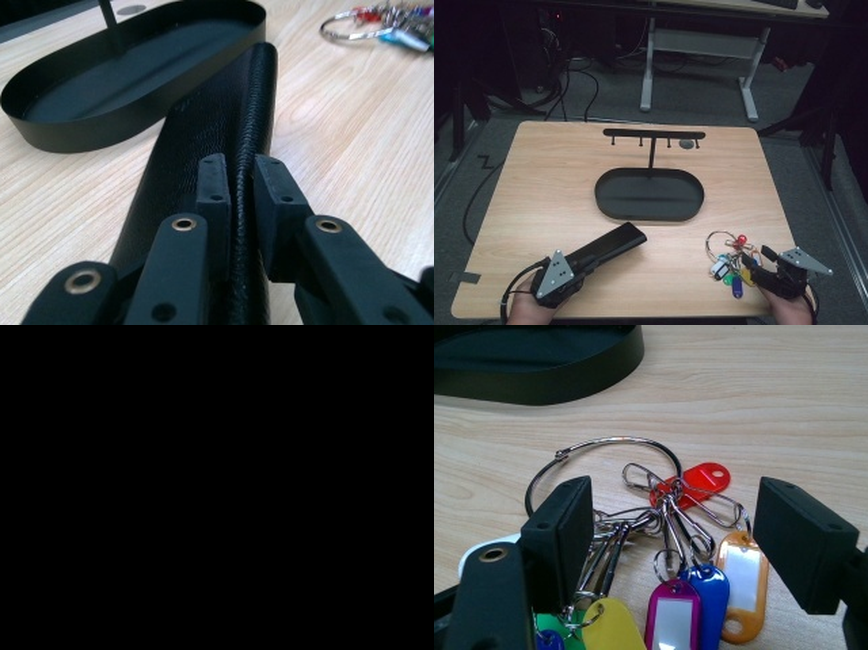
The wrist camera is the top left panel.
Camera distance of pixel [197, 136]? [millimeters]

Roughly 176 millimeters.

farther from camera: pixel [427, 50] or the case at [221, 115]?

Pixel [427, 50].

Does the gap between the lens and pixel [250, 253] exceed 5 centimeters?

Yes.

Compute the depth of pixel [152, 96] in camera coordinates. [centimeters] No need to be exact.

Roughly 23 centimeters.

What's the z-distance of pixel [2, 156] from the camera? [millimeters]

Roughly 240 millimeters.

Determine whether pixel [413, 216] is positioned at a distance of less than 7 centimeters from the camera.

No.

